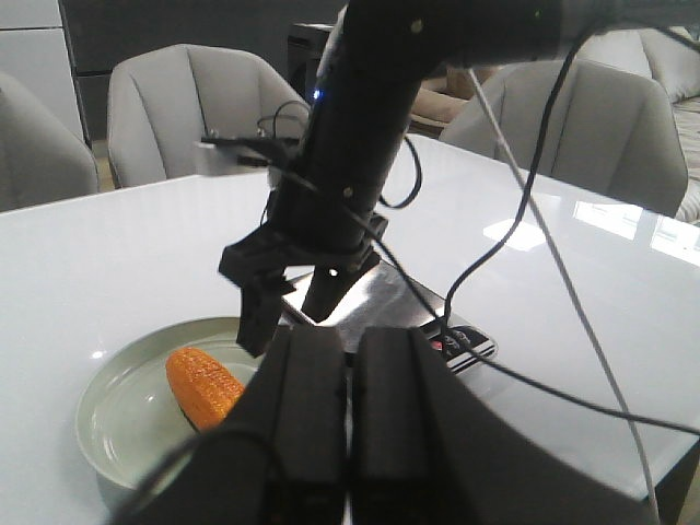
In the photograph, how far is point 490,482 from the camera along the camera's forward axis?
6.5cm

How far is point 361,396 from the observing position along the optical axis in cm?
9.2

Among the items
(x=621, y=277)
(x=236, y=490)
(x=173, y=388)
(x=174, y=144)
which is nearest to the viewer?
(x=236, y=490)

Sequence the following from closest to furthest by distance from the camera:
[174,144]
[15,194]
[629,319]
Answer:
1. [629,319]
2. [15,194]
3. [174,144]

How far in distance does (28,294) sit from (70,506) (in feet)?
1.041

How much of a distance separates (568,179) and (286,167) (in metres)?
0.992

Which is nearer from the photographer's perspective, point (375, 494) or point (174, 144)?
point (375, 494)

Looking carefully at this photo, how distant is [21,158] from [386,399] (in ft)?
3.665

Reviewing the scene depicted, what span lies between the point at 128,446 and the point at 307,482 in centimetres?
39.0

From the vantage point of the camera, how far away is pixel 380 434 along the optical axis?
8.2 centimetres

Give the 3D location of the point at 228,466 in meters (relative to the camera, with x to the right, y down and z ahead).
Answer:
(-0.016, 0.029, 0.068)

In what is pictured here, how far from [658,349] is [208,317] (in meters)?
0.467

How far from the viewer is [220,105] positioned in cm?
127.2

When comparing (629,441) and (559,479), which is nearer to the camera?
(559,479)

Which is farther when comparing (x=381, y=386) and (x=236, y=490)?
(x=381, y=386)

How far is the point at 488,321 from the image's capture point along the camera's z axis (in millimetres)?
583

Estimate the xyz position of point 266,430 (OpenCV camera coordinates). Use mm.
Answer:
(-12, 28, 79)

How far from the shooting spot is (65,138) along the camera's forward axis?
1.012 m

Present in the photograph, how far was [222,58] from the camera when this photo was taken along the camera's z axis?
4.178ft

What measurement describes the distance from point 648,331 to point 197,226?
58.2 cm

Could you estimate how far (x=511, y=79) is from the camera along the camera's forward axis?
3.857ft

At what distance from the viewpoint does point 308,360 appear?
9.8 cm

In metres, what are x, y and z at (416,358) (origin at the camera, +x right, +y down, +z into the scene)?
(0.012, 0.022, 0.100)
